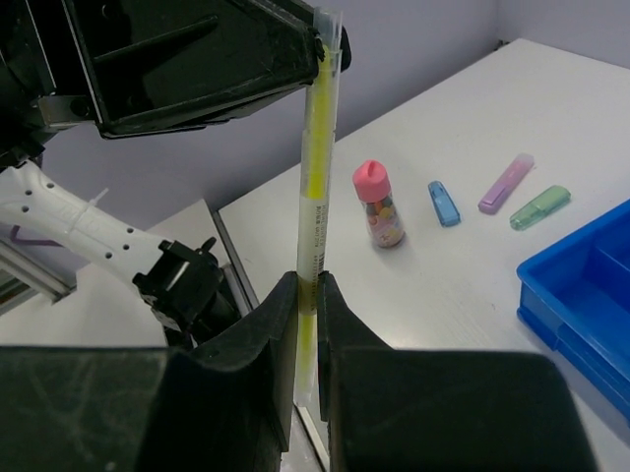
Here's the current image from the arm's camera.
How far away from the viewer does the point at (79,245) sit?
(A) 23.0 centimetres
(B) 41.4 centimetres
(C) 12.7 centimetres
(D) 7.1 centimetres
B
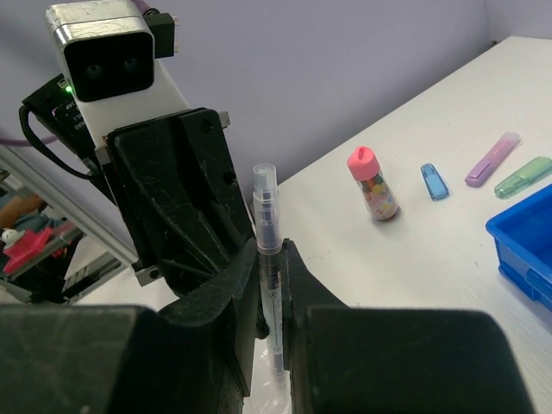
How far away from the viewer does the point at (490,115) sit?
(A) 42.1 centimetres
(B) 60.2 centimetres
B
